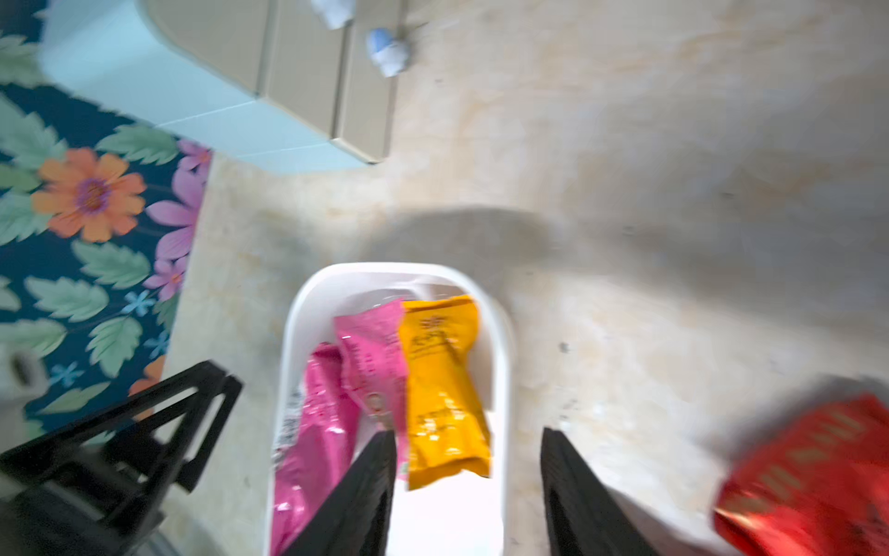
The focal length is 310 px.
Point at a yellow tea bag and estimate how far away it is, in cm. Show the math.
Pixel: (449, 437)
Edges: (406, 394), (474, 390)
Size in the image = √((474 - 406)² + (394 - 390)²) = 68 px
Real size ≈ 4.0 cm
Distance = focal length × real size / size in the image = 310 × 4.0 / 68 = 18.2 cm
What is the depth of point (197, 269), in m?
0.380
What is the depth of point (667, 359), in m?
0.178
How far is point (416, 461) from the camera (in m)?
0.177
